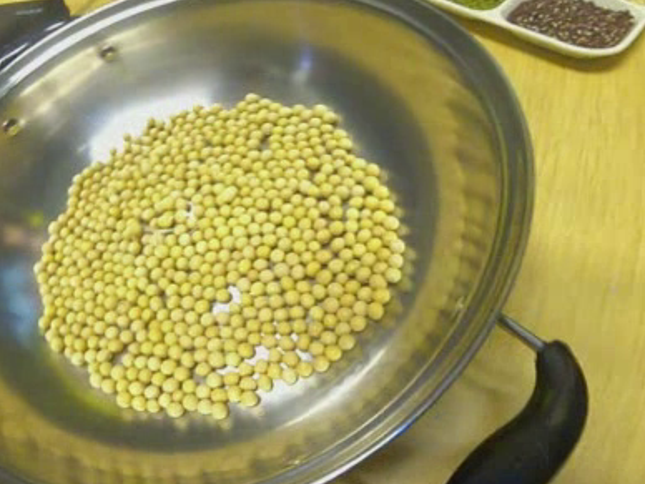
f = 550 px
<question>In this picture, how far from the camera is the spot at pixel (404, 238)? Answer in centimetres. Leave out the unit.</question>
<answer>19.7</answer>
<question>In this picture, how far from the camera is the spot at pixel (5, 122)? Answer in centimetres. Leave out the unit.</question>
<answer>22.5</answer>
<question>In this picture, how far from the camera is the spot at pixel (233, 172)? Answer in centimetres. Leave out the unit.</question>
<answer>23.0</answer>
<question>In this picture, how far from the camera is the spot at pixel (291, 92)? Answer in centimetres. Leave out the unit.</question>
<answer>23.8</answer>
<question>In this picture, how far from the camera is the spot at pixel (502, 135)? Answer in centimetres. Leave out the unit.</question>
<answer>15.2</answer>
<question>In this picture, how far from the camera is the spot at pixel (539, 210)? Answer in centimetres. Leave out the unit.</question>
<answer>23.3</answer>
